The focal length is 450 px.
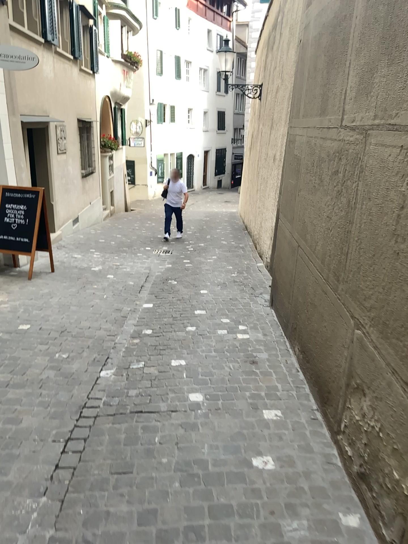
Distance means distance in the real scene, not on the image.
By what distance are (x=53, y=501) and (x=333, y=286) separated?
1.80m

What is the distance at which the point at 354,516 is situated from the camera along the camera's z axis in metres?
1.90

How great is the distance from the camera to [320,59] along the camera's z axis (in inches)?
129

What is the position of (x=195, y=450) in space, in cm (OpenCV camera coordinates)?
(-4, 96, 235)

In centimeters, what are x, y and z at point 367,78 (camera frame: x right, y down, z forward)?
(79, -90, 218)

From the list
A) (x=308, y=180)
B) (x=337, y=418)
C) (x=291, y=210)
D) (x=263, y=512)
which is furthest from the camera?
(x=291, y=210)

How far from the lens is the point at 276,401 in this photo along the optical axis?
2857mm

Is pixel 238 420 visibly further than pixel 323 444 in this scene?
Yes

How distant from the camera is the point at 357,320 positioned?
7.09 ft

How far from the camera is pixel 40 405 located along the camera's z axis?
9.00 ft

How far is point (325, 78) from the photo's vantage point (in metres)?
3.12

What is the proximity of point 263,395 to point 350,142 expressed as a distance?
5.36ft

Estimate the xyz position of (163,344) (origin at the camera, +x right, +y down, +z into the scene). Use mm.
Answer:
(-329, 651, 3771)

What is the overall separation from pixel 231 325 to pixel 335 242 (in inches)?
73.5

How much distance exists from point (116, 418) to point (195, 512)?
0.87 metres

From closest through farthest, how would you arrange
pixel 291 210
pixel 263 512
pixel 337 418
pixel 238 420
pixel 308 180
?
pixel 263 512, pixel 337 418, pixel 238 420, pixel 308 180, pixel 291 210

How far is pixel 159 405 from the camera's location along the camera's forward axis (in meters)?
2.78

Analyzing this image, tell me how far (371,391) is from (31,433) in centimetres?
178

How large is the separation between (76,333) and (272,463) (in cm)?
226

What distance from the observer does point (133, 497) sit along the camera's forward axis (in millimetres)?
2002

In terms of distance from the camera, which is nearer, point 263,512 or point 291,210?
point 263,512

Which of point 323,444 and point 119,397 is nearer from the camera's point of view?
point 323,444

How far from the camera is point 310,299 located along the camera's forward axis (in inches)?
126
